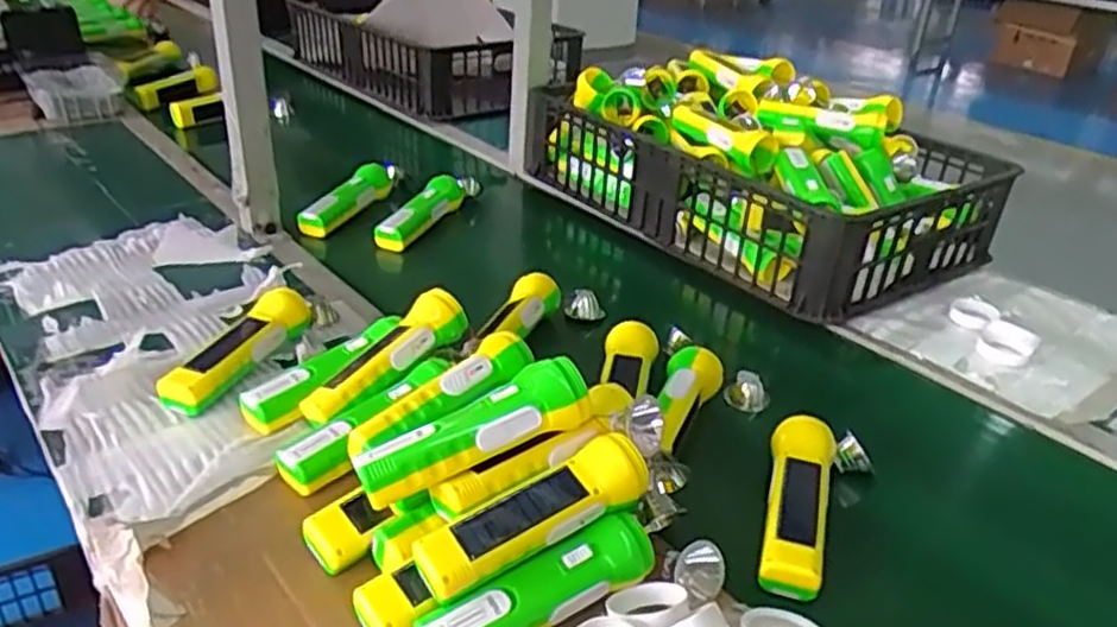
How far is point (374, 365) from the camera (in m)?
0.705
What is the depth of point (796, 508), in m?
0.619
